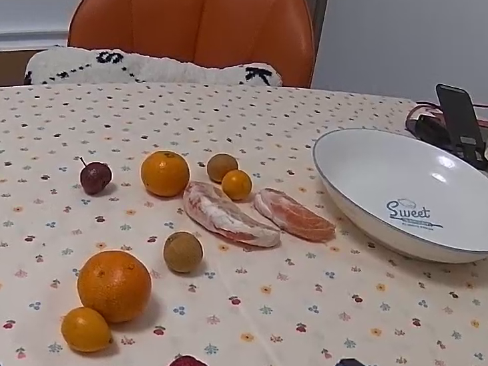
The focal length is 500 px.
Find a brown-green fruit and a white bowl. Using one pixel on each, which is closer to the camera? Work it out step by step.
Brown-green fruit: pixel (183, 252), depth ≈ 32.9 cm
White bowl: pixel (406, 192), depth ≈ 45.3 cm
Compare the depths: 32.9 < 45.3
Closer to the camera: brown-green fruit
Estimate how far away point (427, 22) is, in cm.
123.6
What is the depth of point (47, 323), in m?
0.29
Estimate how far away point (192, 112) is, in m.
0.57
